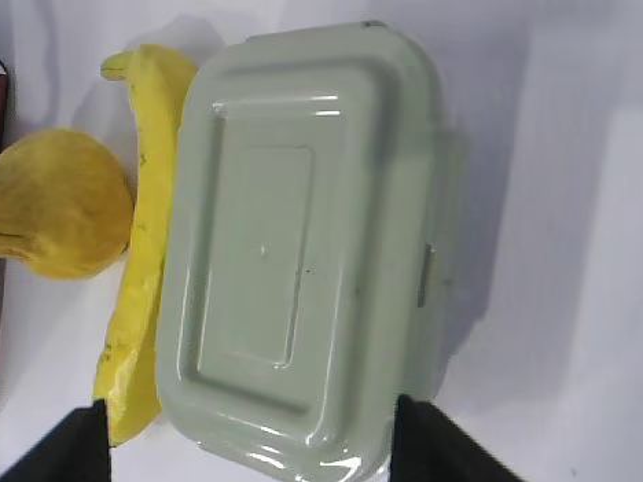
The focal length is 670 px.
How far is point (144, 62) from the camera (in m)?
0.306
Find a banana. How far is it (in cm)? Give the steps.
Pixel: (142, 260)
Opposite edges: (139, 433), (149, 44)
Size in the image = sqrt((149 - 139)^2 + (433 - 44)^2) = 389 px
Physical size: about 18.4 cm
Depth = focal length * physical size / size in the image = 670 * 18.4 / 389 = 31.7 cm
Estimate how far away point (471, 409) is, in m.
0.241
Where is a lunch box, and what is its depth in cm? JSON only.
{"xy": [298, 246], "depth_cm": 21.4}
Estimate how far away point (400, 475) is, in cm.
11.3
